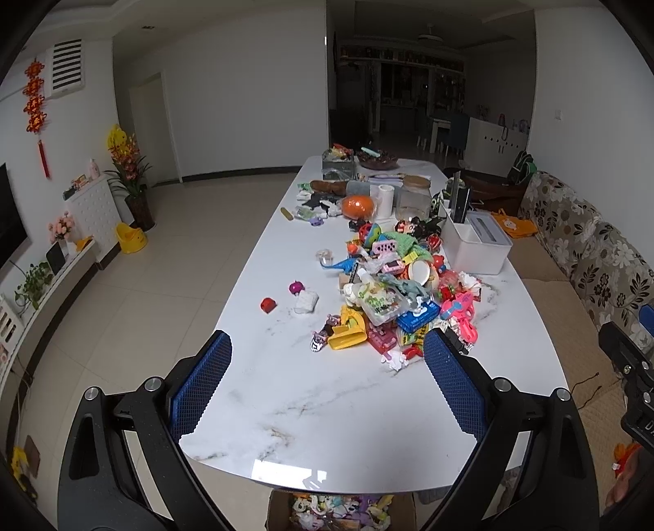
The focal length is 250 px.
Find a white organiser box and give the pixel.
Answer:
[476,244]

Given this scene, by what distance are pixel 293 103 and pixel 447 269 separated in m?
3.041

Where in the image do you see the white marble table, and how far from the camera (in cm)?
(310, 400), 37.6 cm

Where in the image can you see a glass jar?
[415,198]

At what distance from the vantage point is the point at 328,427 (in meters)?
0.338

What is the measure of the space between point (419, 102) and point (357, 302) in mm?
6732

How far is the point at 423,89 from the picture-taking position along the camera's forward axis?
4955 mm

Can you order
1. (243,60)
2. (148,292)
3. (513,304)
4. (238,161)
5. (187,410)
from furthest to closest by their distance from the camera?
(238,161), (243,60), (148,292), (513,304), (187,410)

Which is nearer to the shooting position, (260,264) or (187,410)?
(187,410)

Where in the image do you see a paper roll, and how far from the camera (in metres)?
(385, 200), 0.798 metres

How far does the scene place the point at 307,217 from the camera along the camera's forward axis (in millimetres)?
827

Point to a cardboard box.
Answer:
(343,510)

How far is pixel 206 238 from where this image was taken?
6.852ft

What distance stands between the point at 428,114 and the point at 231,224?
5.302 meters

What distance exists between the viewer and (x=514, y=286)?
559mm

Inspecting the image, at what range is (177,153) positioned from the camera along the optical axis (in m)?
3.071

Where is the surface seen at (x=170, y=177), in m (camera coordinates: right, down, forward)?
(-2.607, -1.441, 3.347)

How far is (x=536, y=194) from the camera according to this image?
4.471 ft

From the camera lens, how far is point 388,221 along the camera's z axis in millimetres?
811

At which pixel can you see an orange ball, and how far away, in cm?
(357, 206), 77.5 cm

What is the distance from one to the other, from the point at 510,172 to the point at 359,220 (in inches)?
74.14

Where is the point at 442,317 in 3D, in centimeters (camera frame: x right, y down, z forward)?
(23.3, 10.7, 47.6)

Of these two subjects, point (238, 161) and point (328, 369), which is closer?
point (328, 369)
